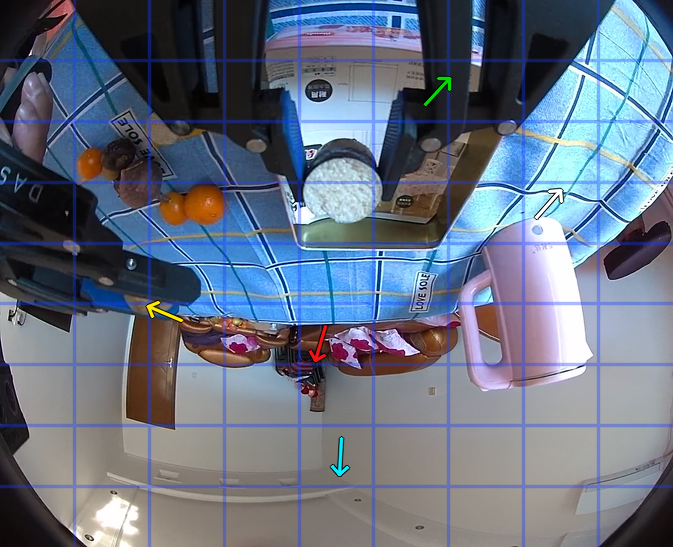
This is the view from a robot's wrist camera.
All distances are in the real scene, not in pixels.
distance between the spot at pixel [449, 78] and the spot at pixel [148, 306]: 15.0cm
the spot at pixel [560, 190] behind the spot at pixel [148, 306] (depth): 11.7cm
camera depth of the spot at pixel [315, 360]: 386.3cm
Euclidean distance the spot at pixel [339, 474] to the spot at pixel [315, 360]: 212.8cm
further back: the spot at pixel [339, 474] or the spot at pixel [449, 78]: the spot at pixel [339, 474]
